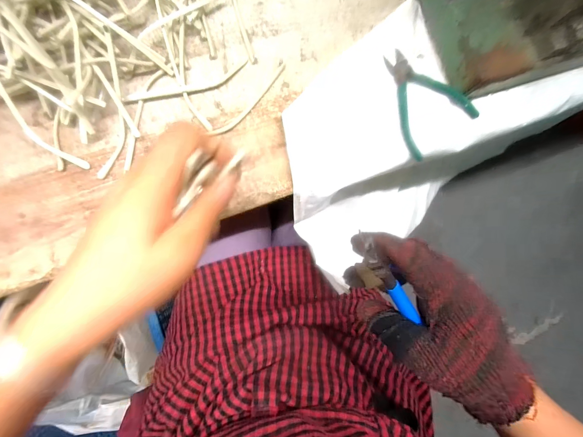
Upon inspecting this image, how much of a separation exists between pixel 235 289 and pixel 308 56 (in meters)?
0.31

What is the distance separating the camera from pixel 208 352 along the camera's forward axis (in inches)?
13.17

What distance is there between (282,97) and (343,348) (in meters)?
0.33

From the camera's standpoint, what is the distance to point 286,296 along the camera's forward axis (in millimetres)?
409

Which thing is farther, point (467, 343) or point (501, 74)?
point (501, 74)

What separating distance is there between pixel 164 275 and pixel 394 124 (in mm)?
288

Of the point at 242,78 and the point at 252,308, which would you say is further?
the point at 252,308

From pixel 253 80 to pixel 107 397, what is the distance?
781 millimetres

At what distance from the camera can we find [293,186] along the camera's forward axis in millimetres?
299

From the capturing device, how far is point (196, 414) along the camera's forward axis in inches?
12.29

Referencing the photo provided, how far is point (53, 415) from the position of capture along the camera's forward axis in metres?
0.55

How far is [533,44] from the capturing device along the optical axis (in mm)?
307

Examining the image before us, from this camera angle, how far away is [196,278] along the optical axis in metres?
0.39

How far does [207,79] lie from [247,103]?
0.162ft

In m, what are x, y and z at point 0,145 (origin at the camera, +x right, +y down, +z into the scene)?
(-0.285, -0.072, 0.269)

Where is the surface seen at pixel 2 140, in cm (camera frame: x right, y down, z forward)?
(-28.3, -7.7, 26.9)

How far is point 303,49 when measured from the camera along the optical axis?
320mm

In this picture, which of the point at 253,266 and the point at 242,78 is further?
the point at 253,266

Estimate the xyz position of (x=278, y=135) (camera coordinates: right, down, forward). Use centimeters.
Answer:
(-1.5, -9.2, 30.5)

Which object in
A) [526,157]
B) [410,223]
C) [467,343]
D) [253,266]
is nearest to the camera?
[467,343]

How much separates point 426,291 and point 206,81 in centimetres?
29.6

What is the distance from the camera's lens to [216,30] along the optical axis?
0.31m

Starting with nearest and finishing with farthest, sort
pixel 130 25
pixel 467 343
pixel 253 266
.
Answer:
1. pixel 467 343
2. pixel 130 25
3. pixel 253 266
